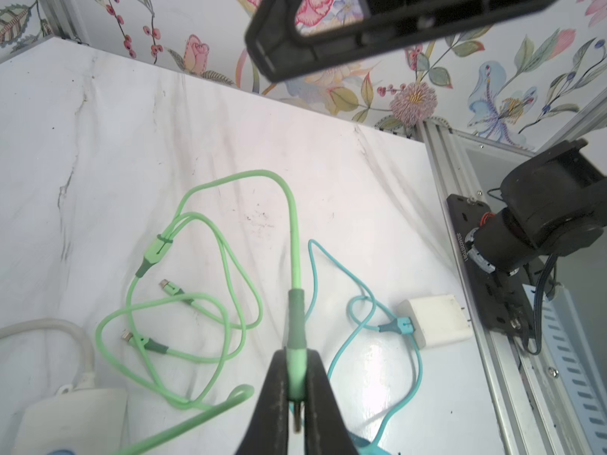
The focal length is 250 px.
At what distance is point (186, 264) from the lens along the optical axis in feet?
0.869

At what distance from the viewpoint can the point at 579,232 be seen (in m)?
0.242

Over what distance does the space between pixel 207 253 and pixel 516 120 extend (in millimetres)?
652

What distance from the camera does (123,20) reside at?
477mm

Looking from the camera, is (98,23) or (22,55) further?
(98,23)

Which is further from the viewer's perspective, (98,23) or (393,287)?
(98,23)

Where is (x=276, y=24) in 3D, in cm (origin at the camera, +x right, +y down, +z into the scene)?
(-0.7, -4.8, 6.3)

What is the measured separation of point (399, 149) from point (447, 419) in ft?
1.245

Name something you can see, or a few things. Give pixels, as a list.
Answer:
- thin teal cable [397, 326]
- dark-green strain relief [295, 315]
- soft light-green charging cable [294, 220]

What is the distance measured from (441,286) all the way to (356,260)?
11.2cm

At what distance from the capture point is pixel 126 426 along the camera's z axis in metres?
0.188

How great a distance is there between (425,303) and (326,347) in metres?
0.114

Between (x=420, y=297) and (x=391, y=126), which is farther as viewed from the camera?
(x=391, y=126)

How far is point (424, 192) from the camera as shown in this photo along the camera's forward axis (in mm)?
419

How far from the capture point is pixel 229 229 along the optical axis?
0.979 feet

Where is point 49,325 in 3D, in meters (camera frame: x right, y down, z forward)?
(-0.210, 0.076, 0.208)

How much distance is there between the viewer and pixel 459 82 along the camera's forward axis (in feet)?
1.619

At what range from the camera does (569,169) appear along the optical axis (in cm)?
24.4
